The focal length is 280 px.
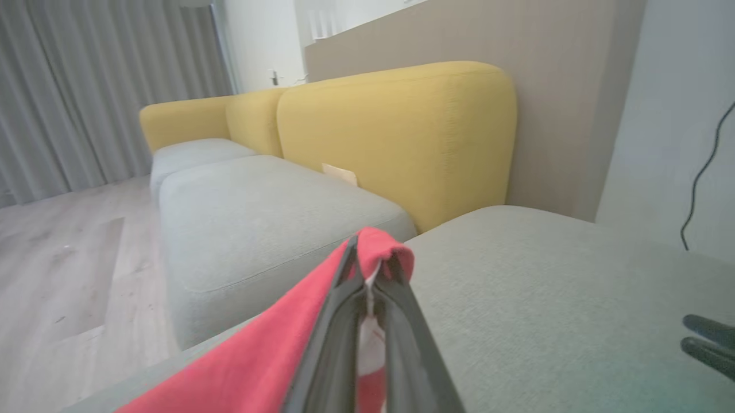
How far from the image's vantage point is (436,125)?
25.95 inches

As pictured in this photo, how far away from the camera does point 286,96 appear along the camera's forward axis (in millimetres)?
1361

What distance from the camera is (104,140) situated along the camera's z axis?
269.1 cm

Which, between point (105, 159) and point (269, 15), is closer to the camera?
point (269, 15)

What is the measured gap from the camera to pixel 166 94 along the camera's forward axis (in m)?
2.891

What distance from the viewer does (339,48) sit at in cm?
138.3

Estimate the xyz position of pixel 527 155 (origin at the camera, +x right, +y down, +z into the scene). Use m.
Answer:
(0.461, -0.185, 0.801)

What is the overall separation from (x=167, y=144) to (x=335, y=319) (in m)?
2.901

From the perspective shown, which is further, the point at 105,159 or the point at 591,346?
the point at 105,159

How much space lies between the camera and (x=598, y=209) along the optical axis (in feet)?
3.007

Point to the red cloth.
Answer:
(379, 247)

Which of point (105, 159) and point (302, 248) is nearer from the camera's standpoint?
point (302, 248)

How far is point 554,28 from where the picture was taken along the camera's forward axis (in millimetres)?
658

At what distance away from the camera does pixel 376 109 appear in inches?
31.66

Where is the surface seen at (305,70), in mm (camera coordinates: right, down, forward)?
(-387, -919, 1712)

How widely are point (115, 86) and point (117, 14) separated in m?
0.655

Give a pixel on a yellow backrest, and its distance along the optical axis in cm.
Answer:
[396, 132], 76.2 cm

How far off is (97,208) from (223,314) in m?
2.398

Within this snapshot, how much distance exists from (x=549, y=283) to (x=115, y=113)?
12.391 feet
